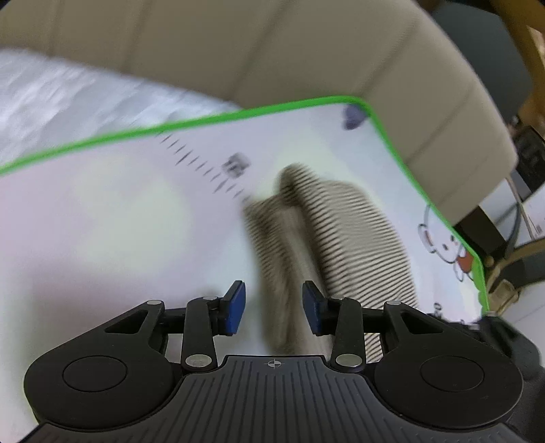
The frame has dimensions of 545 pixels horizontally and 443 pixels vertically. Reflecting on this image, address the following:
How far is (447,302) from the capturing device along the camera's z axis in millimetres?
412

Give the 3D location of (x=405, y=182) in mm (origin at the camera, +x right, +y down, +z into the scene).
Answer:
(274, -96, 488)

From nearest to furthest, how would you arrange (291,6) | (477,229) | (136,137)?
1. (136,137)
2. (291,6)
3. (477,229)

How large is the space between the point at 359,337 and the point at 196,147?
0.260m

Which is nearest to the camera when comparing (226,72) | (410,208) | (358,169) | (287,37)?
(287,37)

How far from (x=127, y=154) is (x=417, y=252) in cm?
48.0

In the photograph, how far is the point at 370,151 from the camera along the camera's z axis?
440 millimetres

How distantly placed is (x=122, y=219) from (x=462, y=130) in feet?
2.013

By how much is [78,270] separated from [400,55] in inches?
19.94

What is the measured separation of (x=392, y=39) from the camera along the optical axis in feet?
1.001

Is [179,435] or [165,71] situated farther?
[165,71]

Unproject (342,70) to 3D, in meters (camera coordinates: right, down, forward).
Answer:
(0.111, -0.256, 0.355)

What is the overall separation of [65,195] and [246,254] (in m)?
0.173

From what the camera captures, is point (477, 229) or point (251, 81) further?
point (477, 229)

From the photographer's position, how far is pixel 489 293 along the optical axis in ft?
2.794

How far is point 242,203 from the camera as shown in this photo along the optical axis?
0.273 meters

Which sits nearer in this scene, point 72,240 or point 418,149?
point 72,240

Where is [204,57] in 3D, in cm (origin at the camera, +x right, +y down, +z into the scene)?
(-10.7, -26.4, 32.7)

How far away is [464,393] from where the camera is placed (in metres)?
0.040

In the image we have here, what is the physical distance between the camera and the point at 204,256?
21.4 centimetres

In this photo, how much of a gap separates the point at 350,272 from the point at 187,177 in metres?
0.177

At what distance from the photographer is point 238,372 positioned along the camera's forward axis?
57 millimetres

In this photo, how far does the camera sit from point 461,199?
1.883 ft
